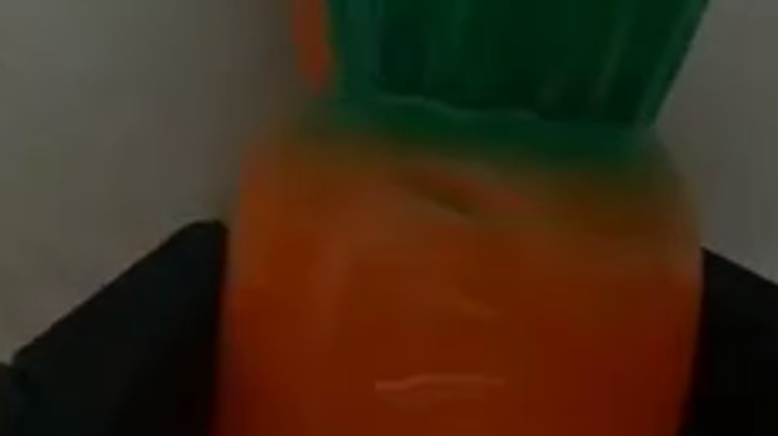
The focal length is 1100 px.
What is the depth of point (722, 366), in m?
0.08
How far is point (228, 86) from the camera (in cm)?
9.9
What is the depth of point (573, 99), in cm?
8.3
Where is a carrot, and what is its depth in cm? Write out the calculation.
Pixel: (461, 302)
Edge pixels: (233, 249), (699, 280)
Span in pixels = √((699 - 233)² + (280 - 249)²) = 467 px
Actual span ≈ 3.4 cm
Depth = focal length × actual span / span in pixels = 1100 × 3.4 / 467 = 8.0 cm
